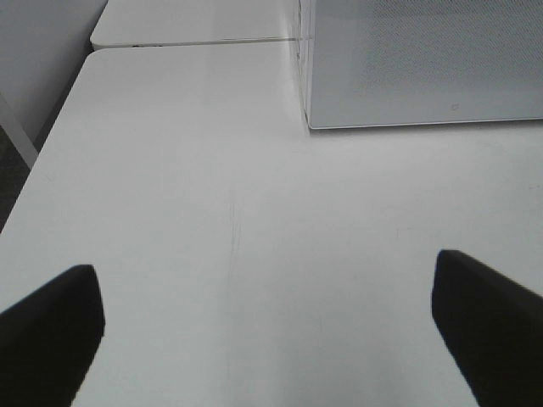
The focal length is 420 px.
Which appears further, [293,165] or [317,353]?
[293,165]

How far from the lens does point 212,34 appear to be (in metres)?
0.73

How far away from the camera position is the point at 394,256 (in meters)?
0.42

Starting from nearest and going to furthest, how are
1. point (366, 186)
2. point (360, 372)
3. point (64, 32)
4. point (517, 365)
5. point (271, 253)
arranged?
1. point (517, 365)
2. point (360, 372)
3. point (271, 253)
4. point (366, 186)
5. point (64, 32)

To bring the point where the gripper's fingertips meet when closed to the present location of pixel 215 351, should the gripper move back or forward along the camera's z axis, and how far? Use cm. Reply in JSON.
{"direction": "forward", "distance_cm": 24.4}

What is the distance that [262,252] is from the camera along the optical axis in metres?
0.43

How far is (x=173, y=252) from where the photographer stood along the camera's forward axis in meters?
0.43

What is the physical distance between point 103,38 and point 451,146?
1.951 ft

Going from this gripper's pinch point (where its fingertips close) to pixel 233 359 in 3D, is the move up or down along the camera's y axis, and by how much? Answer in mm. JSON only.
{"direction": "down", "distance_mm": 117}

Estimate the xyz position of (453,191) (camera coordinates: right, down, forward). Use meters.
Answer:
(0.203, 0.007, 0.467)

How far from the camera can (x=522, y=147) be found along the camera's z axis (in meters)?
0.50

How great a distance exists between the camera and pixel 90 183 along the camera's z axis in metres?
0.51

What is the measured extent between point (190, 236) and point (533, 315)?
390 millimetres

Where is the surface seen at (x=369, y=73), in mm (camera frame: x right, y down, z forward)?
(111, -124, 467)

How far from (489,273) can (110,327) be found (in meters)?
0.36

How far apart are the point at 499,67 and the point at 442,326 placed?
0.44 metres

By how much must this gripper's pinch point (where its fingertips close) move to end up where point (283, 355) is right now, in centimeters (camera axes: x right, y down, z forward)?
(1.2, 11.4, 23.7)

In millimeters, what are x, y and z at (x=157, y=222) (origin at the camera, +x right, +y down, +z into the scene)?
(-124, 41, 462)

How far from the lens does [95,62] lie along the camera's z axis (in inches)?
27.08

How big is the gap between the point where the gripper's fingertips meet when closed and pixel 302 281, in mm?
292

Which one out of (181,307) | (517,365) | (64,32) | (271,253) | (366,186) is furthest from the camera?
(64,32)

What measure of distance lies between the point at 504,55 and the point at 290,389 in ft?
1.32

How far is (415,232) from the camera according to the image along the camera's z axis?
434mm

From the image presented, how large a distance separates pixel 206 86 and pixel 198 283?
326 mm

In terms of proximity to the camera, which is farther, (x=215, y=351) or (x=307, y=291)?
(x=307, y=291)

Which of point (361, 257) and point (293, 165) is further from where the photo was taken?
point (293, 165)

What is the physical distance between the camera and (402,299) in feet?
1.27
